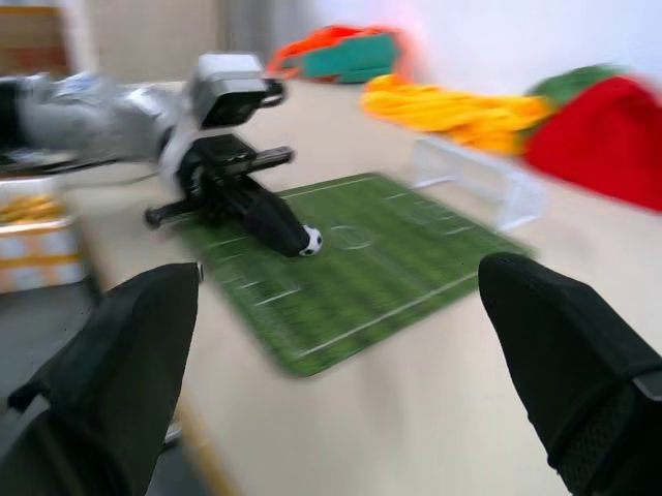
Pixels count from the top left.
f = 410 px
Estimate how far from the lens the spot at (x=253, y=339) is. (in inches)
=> 9.2
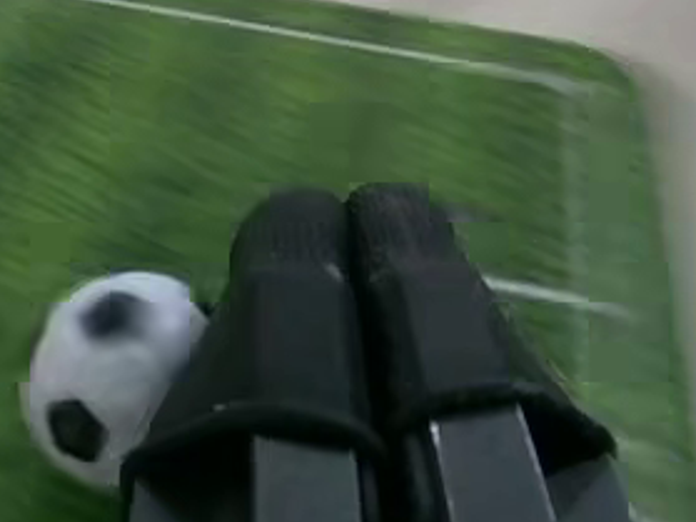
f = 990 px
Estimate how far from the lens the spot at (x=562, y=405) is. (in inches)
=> 2.8
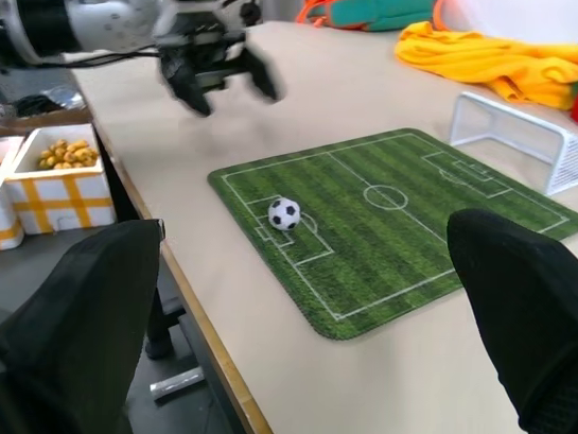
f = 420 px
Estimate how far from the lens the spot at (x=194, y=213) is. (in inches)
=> 12.4
